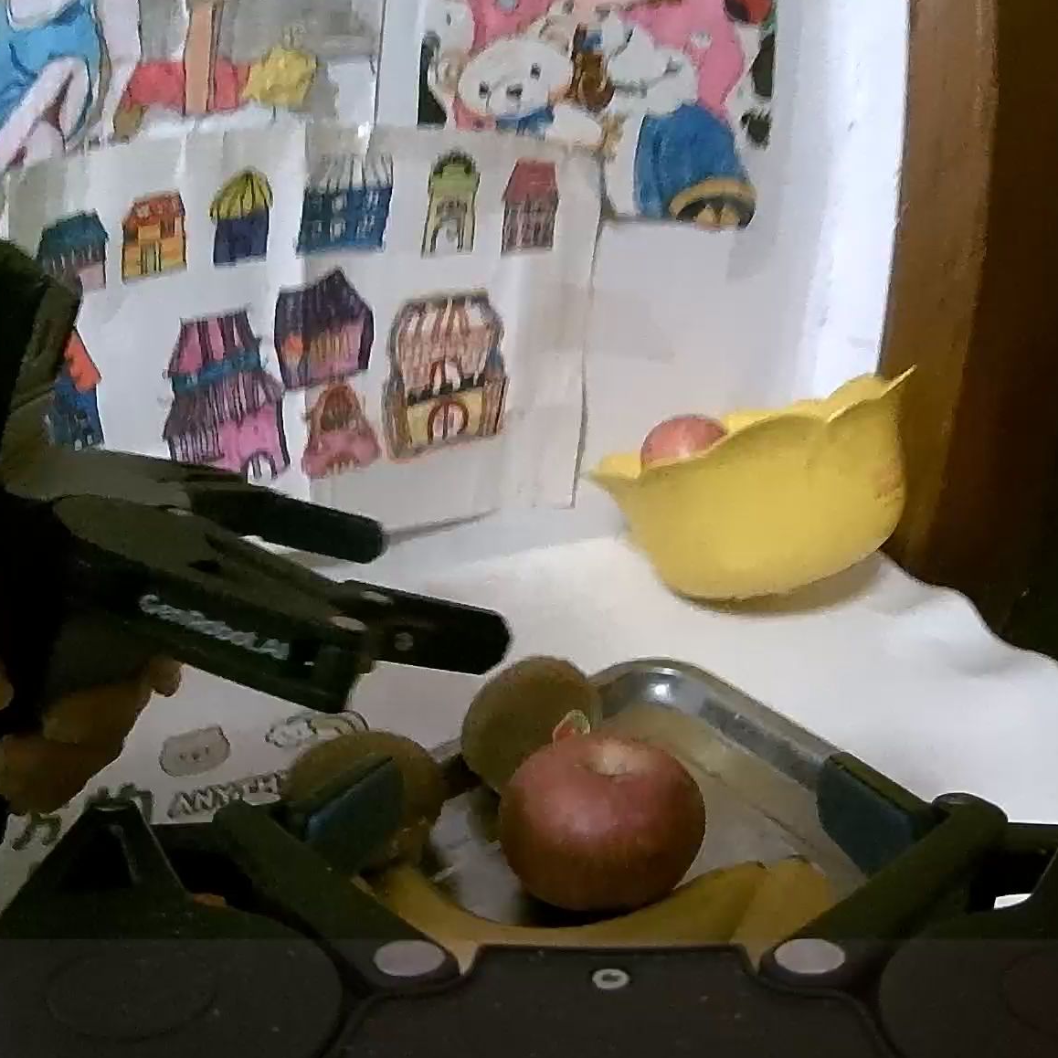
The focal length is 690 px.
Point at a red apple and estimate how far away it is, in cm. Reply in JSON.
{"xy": [600, 814], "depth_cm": 21.6}
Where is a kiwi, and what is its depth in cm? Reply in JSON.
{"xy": [519, 707], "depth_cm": 27.9}
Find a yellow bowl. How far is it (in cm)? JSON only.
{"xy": [793, 497], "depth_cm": 34.2}
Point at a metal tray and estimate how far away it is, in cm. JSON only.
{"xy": [752, 760], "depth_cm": 31.8}
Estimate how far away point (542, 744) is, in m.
0.273
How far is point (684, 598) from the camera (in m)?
0.447
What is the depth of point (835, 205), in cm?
47.3
